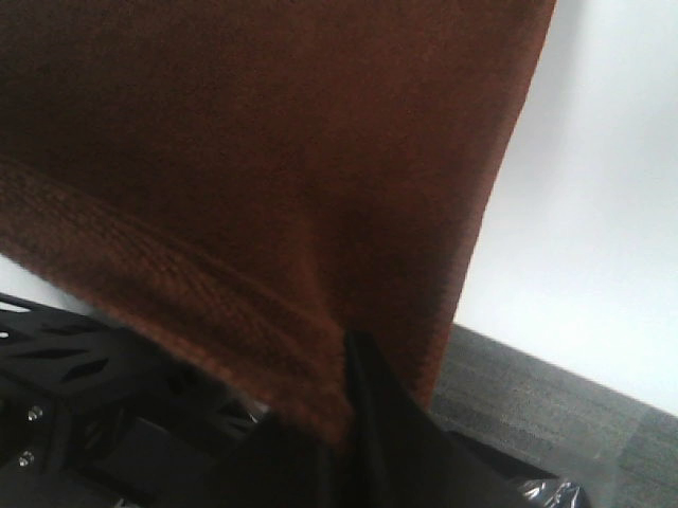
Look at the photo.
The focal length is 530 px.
> How far does the point at (535, 150) lie from the point of view of this shot (centimeters)? Roughly is fine.
It's 27 cm away.
> Checking: how far is the point at (145, 460) from my camera right now (centimeters)? Roughly is fine.
About 37 cm from the camera.
> how far away is the point at (542, 368) from the camera in this shot
In centimeters, please. Roughly is fine.
Depth: 30 cm.
> which of the point at (524, 285) and the point at (668, 40) does the camera see from farther away
The point at (524, 285) sits farther back.
> Determine whether the point at (518, 179) is positioned at a distance of less than 41 cm from the camera. Return a boolean.
True
